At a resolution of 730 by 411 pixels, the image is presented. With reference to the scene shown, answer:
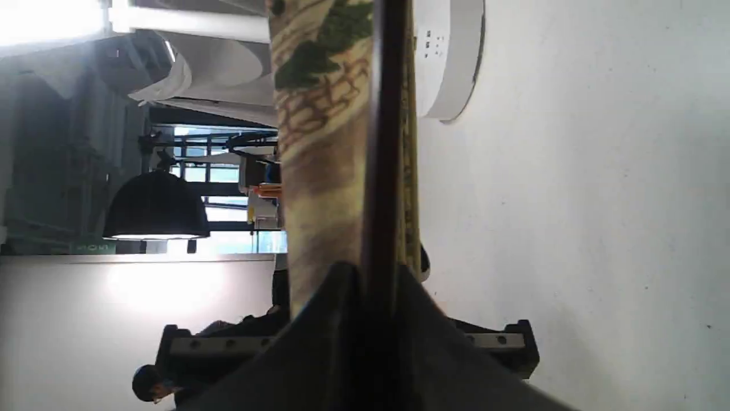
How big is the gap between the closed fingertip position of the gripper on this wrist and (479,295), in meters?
0.347

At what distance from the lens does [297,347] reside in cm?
7.9

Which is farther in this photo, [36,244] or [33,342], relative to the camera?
[36,244]

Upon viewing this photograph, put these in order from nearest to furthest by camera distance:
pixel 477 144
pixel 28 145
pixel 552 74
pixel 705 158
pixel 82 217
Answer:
pixel 705 158
pixel 552 74
pixel 477 144
pixel 28 145
pixel 82 217

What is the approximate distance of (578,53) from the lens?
318 millimetres

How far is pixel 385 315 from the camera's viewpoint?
3.83 inches

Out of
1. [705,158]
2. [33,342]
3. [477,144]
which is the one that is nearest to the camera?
[705,158]

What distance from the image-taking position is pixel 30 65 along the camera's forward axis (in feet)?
14.646

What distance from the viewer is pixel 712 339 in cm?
21.7

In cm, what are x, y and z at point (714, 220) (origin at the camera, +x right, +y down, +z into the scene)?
(14.3, 1.7, 21.9)

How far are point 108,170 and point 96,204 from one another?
0.400 m

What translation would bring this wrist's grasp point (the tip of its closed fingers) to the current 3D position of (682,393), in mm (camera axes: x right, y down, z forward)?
(138, 65, 111)

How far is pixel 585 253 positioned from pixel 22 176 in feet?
16.861

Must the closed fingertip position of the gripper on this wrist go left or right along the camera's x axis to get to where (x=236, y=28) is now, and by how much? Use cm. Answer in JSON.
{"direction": "left", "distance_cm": 13.2}

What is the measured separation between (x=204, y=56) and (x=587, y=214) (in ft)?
8.883

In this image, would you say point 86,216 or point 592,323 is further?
point 86,216

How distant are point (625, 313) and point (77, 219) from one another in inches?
226.03

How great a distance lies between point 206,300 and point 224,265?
14.55 inches

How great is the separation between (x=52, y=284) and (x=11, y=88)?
1.618 metres

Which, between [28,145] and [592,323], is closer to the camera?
[592,323]

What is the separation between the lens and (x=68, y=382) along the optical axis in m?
3.828

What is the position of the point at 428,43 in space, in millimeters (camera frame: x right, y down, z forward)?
(54, -128, 494)

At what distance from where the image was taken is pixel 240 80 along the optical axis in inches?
113.04

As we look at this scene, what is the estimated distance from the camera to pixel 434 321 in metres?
0.088

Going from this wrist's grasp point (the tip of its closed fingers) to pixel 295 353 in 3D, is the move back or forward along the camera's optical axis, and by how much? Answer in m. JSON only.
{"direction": "back", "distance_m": 0.044}

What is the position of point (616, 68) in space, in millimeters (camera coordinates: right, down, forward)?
(132, -59, 282)

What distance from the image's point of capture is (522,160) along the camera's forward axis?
0.380m
